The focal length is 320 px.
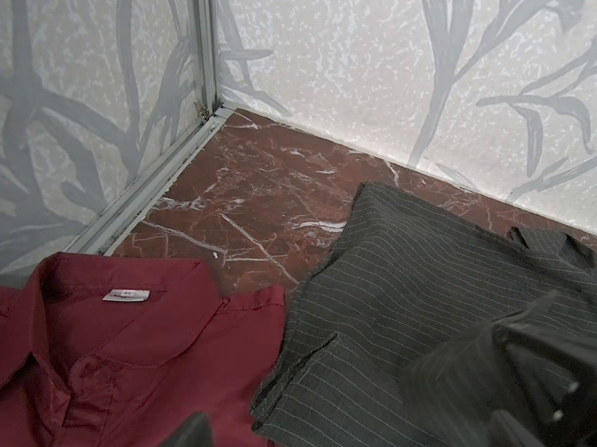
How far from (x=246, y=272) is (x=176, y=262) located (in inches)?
3.00

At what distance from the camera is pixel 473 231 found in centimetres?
46.0

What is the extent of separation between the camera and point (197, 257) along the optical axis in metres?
0.402

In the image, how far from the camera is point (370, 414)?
11.33 inches

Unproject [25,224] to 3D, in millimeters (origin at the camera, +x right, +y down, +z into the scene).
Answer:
(-279, 4, 392)

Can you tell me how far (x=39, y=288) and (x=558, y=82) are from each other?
2.195 ft

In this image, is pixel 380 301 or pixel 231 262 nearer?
pixel 380 301

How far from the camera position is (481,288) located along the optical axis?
419 millimetres

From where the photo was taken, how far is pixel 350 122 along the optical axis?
602 mm

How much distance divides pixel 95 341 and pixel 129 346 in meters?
0.041

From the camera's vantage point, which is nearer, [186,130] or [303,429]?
[303,429]

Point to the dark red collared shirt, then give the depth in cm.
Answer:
[38,359], 25.7 cm

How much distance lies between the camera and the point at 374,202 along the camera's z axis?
1.490ft

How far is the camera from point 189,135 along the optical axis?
590 millimetres

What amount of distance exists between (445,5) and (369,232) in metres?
0.317

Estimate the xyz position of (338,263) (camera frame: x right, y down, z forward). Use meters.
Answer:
(0.049, 0.046, 0.382)

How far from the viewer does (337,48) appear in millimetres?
532

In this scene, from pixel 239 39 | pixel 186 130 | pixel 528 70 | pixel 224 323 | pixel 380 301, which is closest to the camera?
pixel 224 323
